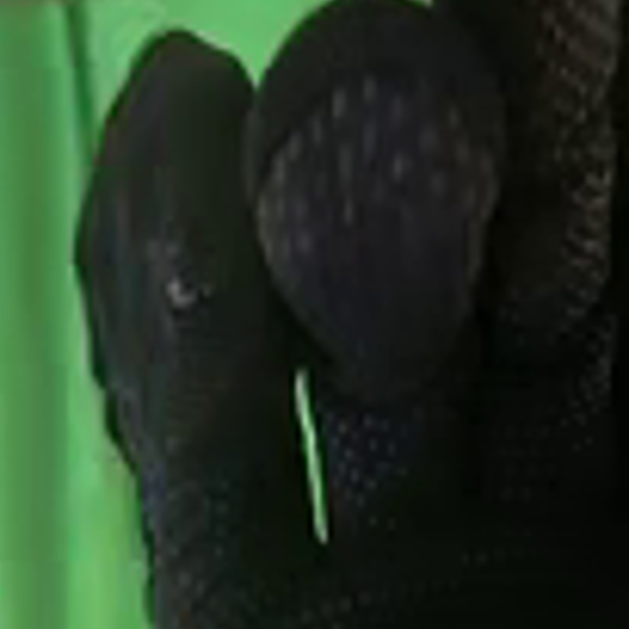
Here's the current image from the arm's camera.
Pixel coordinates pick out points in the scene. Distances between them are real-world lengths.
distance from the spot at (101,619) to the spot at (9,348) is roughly 1 foot
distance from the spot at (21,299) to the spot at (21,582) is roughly 1 foot
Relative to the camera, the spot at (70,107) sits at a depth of 4 feet.
